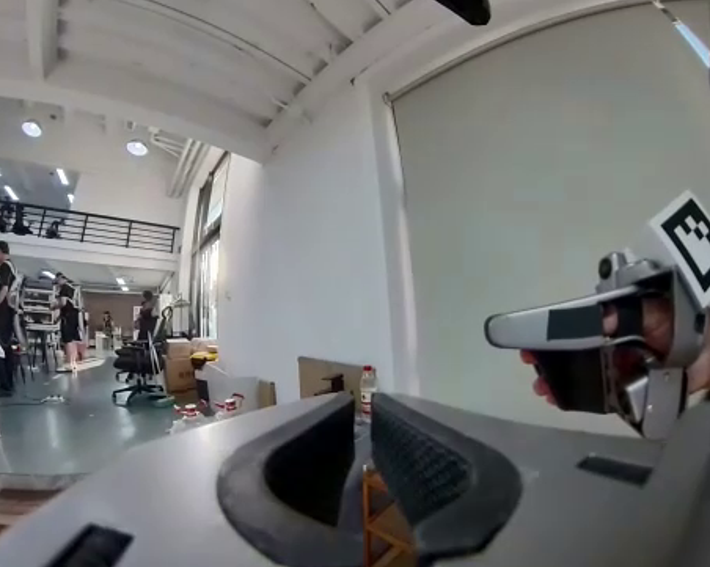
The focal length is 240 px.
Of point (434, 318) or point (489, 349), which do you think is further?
point (434, 318)

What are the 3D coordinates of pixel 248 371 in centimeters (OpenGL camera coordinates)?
(-93.9, -78.1, -194.8)

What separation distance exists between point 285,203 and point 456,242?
1252 mm

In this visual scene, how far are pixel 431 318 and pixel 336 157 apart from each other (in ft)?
3.47

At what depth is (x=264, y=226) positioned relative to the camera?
188.1 centimetres

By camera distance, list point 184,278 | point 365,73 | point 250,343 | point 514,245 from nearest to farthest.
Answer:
point 514,245 → point 365,73 → point 250,343 → point 184,278

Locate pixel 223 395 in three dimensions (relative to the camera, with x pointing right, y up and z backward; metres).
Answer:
(-1.141, -0.972, -1.823)

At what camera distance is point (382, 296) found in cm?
102.4

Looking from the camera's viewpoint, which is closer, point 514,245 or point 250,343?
point 514,245

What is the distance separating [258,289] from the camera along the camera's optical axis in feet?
6.16

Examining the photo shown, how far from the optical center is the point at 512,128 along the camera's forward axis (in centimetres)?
83.9

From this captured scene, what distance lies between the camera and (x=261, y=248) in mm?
1889

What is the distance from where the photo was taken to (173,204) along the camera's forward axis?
18.445 ft

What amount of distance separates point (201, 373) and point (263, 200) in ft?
6.90

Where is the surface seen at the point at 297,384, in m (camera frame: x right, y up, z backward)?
(-0.367, -0.643, -1.436)

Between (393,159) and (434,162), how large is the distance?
24.3 cm

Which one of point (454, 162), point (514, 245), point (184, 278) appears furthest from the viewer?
point (184, 278)

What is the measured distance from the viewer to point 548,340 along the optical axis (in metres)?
0.13

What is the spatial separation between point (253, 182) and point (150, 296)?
3.96 m

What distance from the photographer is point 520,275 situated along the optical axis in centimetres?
82.9

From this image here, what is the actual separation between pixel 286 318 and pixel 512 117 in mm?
1718

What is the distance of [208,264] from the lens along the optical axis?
421.0 centimetres

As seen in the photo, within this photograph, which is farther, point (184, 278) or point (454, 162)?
point (184, 278)
